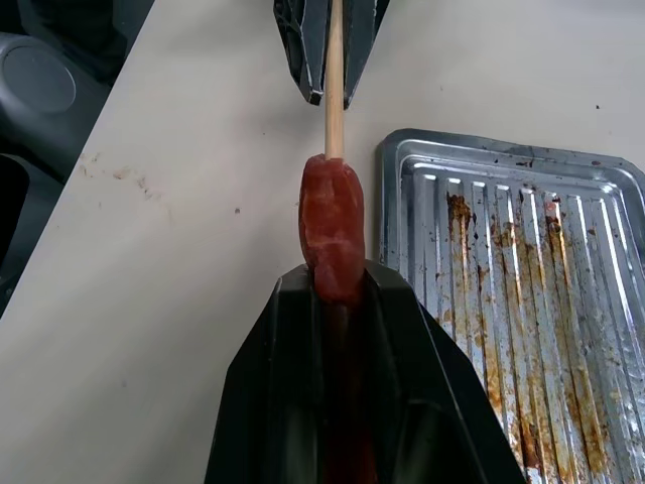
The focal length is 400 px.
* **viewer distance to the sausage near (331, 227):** 8.4 cm
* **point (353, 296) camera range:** 8.1 cm
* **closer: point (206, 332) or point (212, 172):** point (206, 332)
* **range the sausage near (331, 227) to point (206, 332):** 9.6 cm
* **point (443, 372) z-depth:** 6.1 cm
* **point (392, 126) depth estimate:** 21.0 cm
